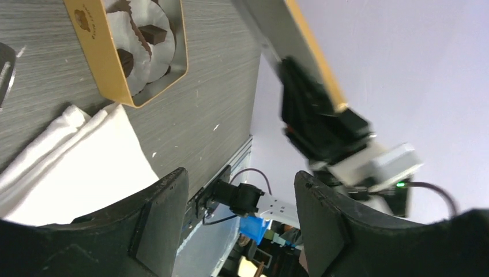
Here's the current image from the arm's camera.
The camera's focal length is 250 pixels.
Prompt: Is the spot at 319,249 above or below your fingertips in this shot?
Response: The spot at 319,249 appears below the fingertips in the shot.

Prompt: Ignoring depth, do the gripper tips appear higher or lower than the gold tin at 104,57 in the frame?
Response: In the frame, the gripper tips appear lower than the gold tin at 104,57.

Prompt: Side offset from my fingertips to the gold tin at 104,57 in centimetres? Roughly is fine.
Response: For the gold tin at 104,57: 14 cm to the left.

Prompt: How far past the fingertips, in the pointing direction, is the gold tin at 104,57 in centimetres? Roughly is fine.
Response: 14 cm more.

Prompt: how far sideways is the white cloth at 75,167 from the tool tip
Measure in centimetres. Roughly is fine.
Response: 18 cm to the left, approximately.

